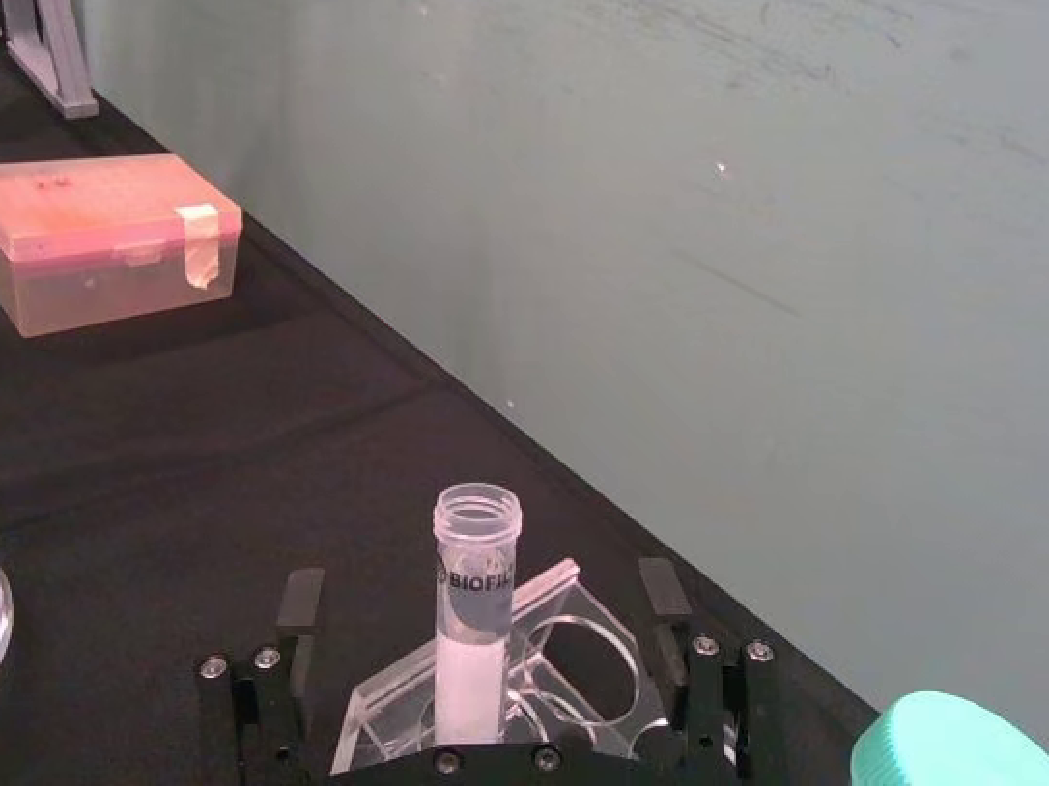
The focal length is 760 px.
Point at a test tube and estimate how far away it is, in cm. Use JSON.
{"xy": [478, 516], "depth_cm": 15.8}
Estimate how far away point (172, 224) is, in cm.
38.5
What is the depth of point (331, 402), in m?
0.38
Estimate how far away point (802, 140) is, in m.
0.59
